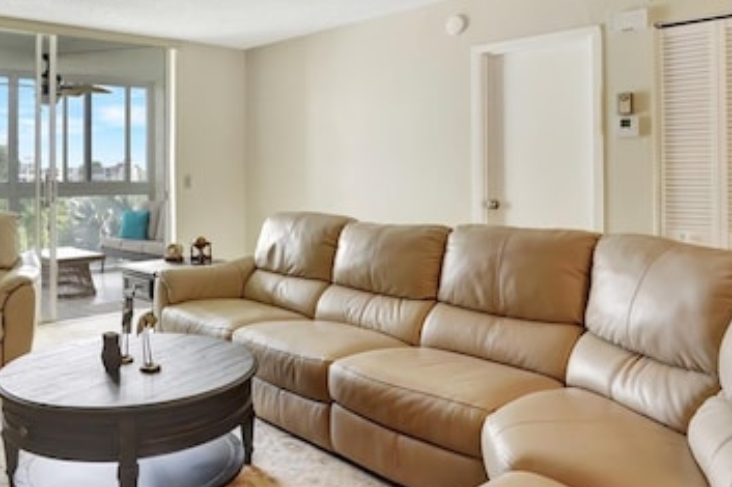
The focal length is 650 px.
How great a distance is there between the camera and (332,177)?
18.7 ft

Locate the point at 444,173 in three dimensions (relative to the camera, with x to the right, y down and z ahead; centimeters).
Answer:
(56, -54, 487)

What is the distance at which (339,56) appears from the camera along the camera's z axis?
217 inches

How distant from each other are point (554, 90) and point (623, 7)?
64cm

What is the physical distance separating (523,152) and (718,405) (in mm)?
2752

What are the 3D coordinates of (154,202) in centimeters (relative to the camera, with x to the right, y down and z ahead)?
(-201, -40, 594)

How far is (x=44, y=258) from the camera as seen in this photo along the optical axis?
519cm

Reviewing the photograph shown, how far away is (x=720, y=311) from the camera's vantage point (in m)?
2.19

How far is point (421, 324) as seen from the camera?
10.4ft

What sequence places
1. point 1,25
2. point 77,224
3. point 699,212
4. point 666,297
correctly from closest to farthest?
point 666,297 → point 699,212 → point 1,25 → point 77,224

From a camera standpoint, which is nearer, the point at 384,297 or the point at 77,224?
the point at 384,297

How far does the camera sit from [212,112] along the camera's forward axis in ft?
20.2

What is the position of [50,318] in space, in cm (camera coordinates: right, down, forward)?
(-263, 62, 521)

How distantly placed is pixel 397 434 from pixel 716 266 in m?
1.24

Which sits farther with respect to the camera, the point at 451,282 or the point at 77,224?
the point at 77,224

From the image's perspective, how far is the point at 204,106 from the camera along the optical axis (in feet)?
20.0

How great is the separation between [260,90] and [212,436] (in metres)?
4.47

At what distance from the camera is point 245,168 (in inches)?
255

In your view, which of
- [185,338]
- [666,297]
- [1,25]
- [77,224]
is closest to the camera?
[666,297]

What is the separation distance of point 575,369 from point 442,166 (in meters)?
2.54

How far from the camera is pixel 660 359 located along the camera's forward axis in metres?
2.33

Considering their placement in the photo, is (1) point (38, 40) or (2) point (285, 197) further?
(2) point (285, 197)

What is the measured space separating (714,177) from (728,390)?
211cm
